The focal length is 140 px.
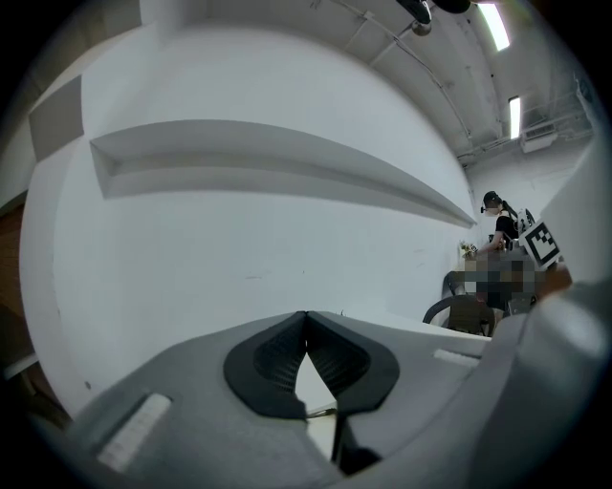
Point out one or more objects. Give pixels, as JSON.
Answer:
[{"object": "person", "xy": [497, 234]}]

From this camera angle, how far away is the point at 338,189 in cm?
62.3

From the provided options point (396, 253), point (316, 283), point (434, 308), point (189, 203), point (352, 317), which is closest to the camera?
point (189, 203)

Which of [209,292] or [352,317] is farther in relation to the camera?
[352,317]

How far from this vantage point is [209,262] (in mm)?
399

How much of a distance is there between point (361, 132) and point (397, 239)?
0.607 meters

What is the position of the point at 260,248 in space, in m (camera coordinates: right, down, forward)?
(-0.152, 0.022, 0.467)

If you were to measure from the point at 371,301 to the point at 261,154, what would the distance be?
80.9 centimetres

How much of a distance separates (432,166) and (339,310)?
1314 mm

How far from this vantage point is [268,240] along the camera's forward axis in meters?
0.480

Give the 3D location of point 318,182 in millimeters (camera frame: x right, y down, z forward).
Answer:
(54, -252, 585)

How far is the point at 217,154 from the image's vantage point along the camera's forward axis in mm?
425

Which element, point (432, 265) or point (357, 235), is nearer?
point (357, 235)

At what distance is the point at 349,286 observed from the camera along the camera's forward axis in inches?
23.49

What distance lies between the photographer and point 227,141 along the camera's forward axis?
1.254 feet

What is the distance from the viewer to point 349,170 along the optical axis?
635mm

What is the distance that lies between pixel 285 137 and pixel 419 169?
33.46 inches

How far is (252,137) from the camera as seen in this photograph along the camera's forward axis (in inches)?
15.17
